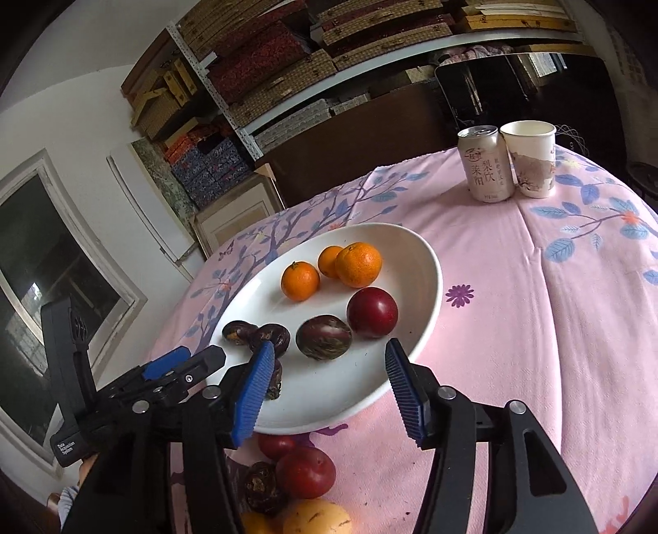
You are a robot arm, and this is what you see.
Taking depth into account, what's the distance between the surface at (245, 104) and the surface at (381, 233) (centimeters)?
110 cm
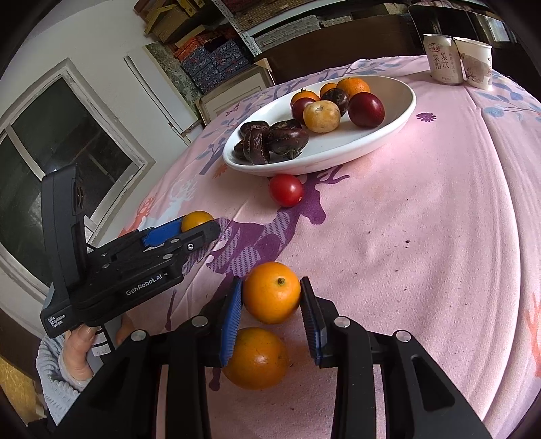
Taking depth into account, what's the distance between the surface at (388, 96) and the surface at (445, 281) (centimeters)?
24 cm
